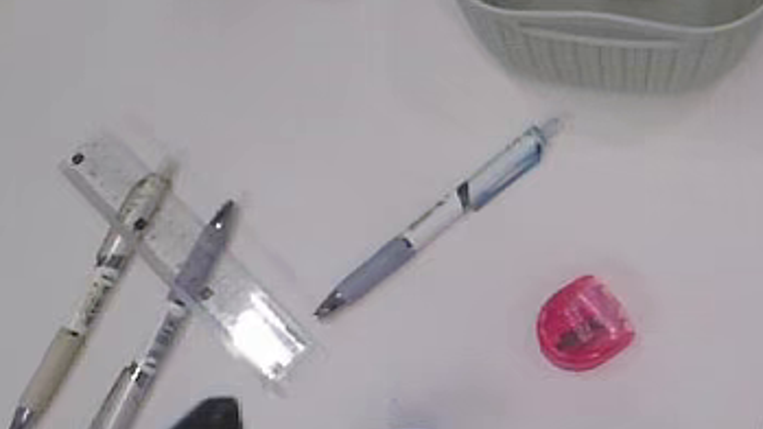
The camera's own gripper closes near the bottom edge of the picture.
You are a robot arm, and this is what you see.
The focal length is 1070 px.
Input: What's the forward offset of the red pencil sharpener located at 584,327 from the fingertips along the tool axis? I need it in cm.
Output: 31.2 centimetres.
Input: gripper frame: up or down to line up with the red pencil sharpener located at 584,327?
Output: Down.
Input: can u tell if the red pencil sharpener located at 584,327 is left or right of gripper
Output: Right.
